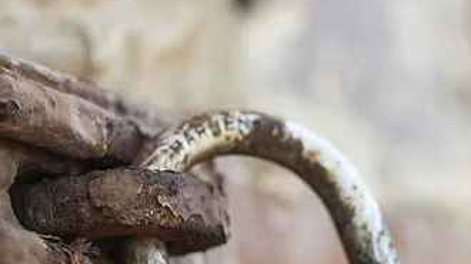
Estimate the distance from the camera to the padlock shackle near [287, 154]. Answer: It's 29.7 centimeters away.
